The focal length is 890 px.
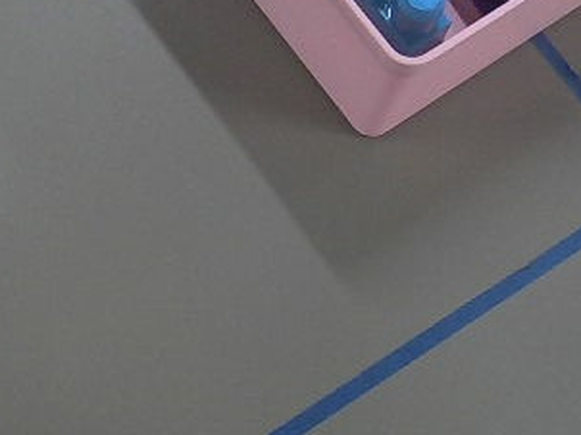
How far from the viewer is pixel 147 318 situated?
1.519 ft

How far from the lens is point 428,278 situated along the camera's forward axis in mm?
486

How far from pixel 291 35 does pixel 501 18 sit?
12.5 cm

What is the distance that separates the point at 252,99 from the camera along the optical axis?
511 mm

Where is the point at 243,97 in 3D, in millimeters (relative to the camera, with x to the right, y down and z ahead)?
(-27, -68, 511)

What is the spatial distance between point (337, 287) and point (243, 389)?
75 millimetres

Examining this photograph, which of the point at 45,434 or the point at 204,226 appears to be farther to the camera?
the point at 204,226

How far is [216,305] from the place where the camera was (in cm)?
46.9

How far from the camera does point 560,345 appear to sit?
481 mm

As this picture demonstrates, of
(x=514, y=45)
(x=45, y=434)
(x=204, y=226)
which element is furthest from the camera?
(x=514, y=45)

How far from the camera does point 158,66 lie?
0.512 meters

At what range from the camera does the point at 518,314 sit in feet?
1.588

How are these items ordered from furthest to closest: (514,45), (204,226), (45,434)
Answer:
(514,45)
(204,226)
(45,434)

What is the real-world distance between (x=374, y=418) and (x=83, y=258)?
0.570 ft

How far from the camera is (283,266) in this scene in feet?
1.574

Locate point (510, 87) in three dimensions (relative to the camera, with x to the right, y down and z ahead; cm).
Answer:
(12.7, -7.5, 53.0)

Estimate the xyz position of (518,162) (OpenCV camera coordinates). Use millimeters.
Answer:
(129, -31, 514)

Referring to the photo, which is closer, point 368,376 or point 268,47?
point 368,376

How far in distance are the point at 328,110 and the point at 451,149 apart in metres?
0.073

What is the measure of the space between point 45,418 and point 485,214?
0.260m

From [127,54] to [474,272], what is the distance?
0.229 meters

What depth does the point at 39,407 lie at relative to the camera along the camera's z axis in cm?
44.2

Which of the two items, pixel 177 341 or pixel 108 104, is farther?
pixel 108 104
